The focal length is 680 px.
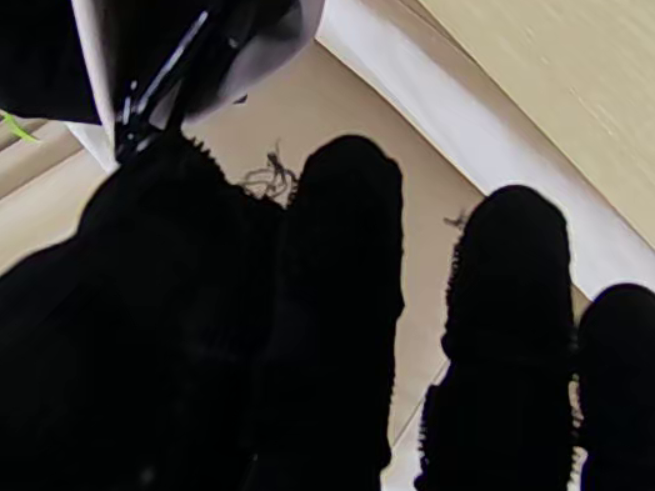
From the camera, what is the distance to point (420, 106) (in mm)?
551

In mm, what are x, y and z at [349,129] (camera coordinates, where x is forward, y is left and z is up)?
(546, -17, 93)

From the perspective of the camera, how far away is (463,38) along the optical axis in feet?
1.796

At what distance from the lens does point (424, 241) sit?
504 millimetres

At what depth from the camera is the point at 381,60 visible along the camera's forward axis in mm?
566

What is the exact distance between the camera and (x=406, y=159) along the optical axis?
1.750ft

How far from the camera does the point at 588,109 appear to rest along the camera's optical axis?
0.459 metres

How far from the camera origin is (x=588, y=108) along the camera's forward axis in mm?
459

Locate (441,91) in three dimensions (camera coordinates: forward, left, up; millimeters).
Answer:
(552, -91, 124)

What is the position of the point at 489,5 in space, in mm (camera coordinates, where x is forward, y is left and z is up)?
(485, -114, 170)

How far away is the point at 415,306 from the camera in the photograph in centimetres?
48.3

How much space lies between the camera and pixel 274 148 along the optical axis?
0.534 m
